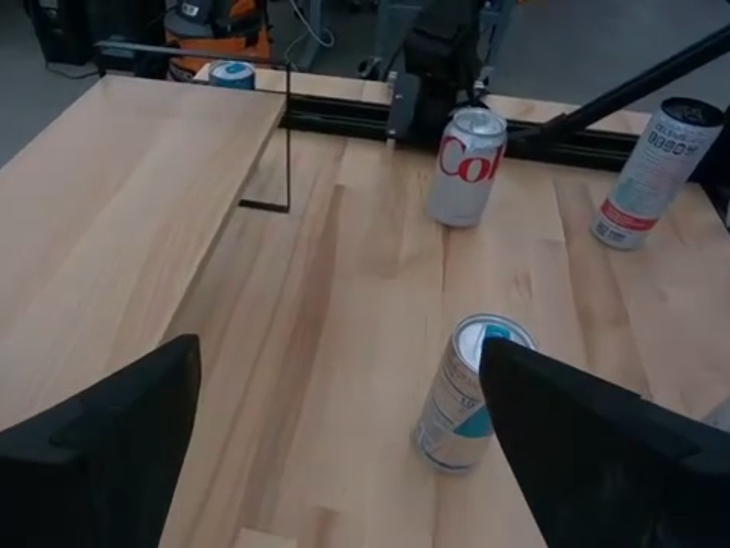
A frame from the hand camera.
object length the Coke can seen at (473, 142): 13.0 cm
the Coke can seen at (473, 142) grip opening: 6.0 cm
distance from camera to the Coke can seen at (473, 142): 49.5 cm
